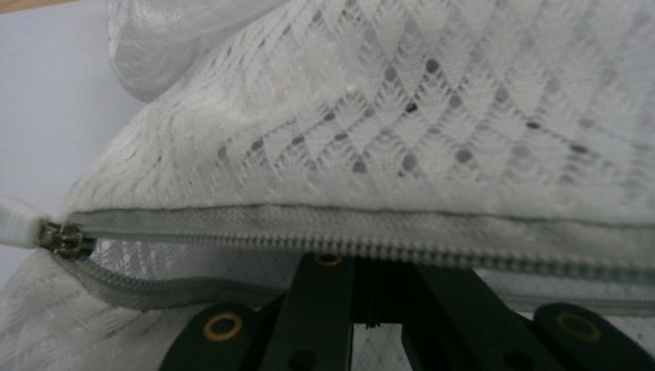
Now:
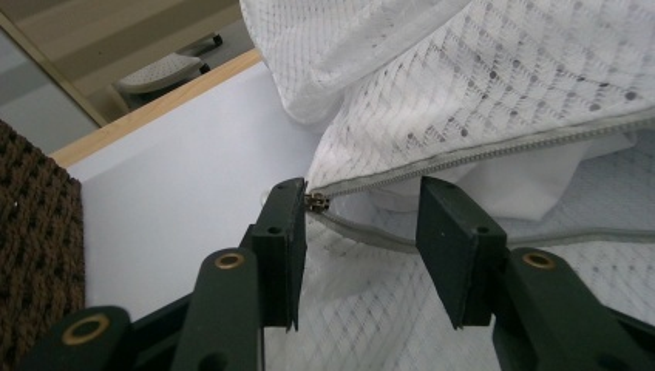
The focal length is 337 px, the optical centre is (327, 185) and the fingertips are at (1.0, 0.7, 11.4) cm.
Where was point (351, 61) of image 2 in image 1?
[200, 1]
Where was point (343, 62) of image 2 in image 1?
[190, 1]
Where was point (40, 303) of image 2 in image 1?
out of view
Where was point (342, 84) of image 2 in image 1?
[179, 35]
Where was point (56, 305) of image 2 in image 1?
out of view
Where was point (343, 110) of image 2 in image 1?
[183, 82]
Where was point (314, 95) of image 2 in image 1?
[137, 43]
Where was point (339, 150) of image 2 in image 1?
[140, 147]
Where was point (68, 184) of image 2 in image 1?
out of view
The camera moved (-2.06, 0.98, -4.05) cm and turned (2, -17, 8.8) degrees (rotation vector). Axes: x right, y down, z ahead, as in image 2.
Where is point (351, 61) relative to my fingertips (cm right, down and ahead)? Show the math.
Same point in image 1: (200, 1)
Lens distortion: small
Corrected for the turn = (200, 1) rotated by (-2, 17, -8.8) degrees = (283, 41)
Disparity in x = 283 − 351 = -68 px
Pixels from centre = 283 − 327 = -44 px
Depth = (focal length × move right − pixels from centre × move ahead) ÷ disparity = (337 × (-2.06) − (-44) × (-4.05)) ÷ (-68) = (-694.22 − 178.2) ÷ (-68) = -872.42 ÷ (-68) = 12.8 cm
Right of the camera = (x − centre x) × depth ÷ focal length = (351 − 327) × 12.8 ÷ 337 = 0.9 cm
Down from the camera = (y − centre y) × depth ÷ focal length = (61 − 185) × 12.8 ÷ 337 = -4.7 cm
Offset = (right, down, depth) − fingertips = (0.9, -4.7, 12.8) − (1.0, 0.7, 11.4) = (-0.1, -5.4, 1.4) cm
Would closing now pinch that exact spot? no
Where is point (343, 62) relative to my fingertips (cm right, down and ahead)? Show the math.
Same point in image 1: (190, 1)
Lens distortion: small
Corrected for the turn = (190, 1) rotated by (-2, 17, -8.8) degrees = (275, 43)
Disparity in x = 275 − 343 = -68 px
Pixels from centre = 275 − 327 = -52 px
Depth = (focal length × move right − pixels from centre × move ahead) ÷ disparity = (337 × (-2.06) − (-52) × (-4.05)) ÷ (-68) = (-694.22 − 210.6) ÷ (-68) = -904.82 ÷ (-68) = 13.3 cm
Right of the camera = (x − centre x) × depth ÷ focal length = (343 − 327) × 13.3 ÷ 337 = 0.6 cm
Down from the camera = (y − centre y) × depth ÷ focal length = (62 − 185) × 13.3 ÷ 337 = -4.9 cm
Offset = (right, down, depth) − fingertips = (0.6, -4.9, 13.3) − (1.0, 0.7, 11.4) = (-0.4, -5.6, 1.9) cm
Would closing now pinch that exact spot? no
